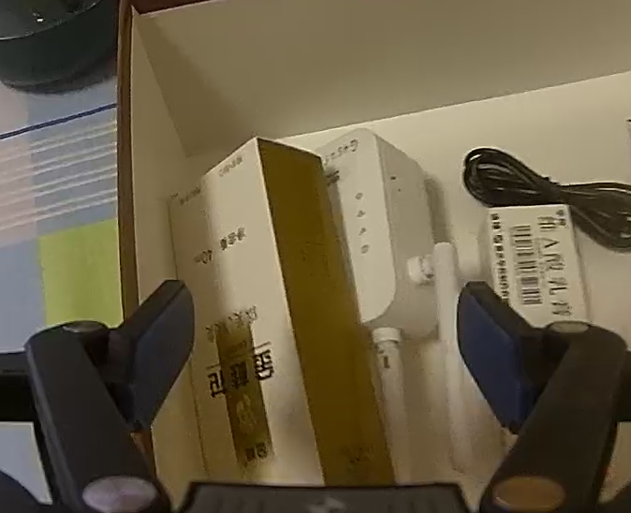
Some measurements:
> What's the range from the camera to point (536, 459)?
0.072 m
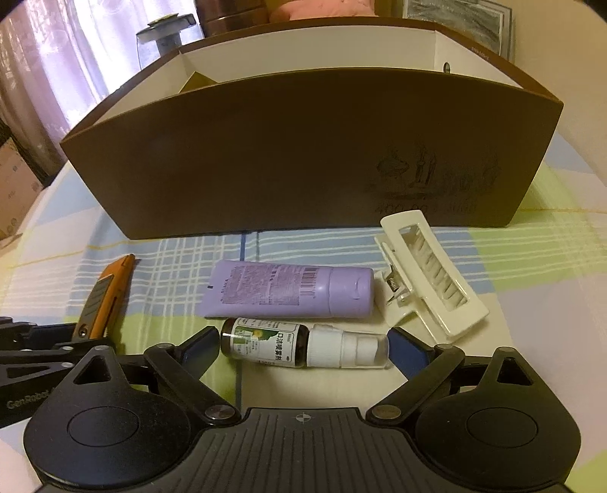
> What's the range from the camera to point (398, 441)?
0.048 m
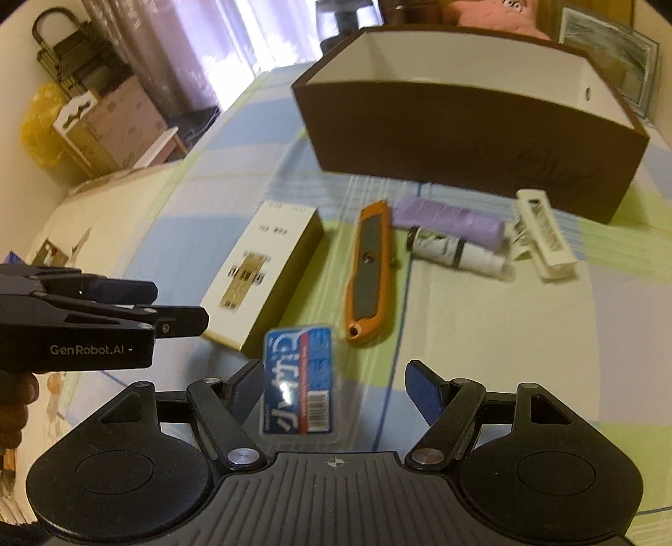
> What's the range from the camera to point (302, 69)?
0.556 m
